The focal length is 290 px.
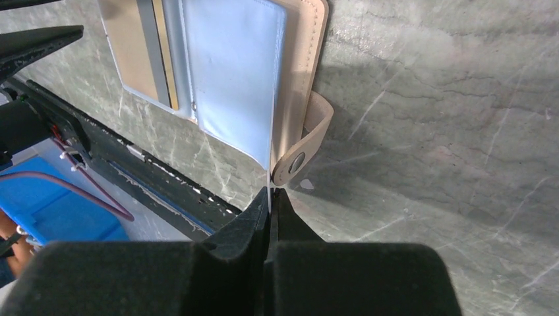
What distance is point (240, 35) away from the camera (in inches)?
5.09

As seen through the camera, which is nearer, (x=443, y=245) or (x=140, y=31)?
(x=443, y=245)

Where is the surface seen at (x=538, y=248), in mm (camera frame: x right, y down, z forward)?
(106, 38, 118)

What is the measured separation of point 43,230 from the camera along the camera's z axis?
52.4 centimetres

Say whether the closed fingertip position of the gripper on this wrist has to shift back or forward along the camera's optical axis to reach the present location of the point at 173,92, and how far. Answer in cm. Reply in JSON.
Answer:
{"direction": "forward", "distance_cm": 3.8}

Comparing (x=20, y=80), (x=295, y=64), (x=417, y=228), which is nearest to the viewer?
(x=295, y=64)

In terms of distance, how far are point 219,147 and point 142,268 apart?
185mm

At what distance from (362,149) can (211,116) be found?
9.5cm

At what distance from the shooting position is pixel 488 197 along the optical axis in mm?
117

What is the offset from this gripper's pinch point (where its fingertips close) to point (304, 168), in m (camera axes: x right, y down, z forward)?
(0.017, -0.012, 0.022)

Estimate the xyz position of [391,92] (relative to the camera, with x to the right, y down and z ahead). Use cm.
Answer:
(4.3, -2.6, 11.5)

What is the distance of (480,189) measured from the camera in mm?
117

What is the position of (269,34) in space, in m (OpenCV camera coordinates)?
(-0.006, -0.051, 0.120)

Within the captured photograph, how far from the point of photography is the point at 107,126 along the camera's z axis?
1.040ft

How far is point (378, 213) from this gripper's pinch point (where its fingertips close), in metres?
0.060

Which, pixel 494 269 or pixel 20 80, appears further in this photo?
pixel 20 80

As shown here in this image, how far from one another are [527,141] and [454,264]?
8.0 cm

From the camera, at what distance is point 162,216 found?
0.375 meters

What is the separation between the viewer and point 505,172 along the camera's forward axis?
0.108m

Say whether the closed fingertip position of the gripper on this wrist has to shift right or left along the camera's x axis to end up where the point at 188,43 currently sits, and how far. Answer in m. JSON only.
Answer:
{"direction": "left", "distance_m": 0.047}

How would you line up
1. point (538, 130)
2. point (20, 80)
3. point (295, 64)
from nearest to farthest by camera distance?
point (538, 130) < point (295, 64) < point (20, 80)

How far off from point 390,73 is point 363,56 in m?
0.013

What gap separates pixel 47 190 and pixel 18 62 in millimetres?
581

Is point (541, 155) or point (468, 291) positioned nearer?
point (541, 155)

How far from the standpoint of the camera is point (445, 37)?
94 mm

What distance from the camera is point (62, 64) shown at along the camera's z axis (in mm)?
291

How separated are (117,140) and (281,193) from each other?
27.4 cm
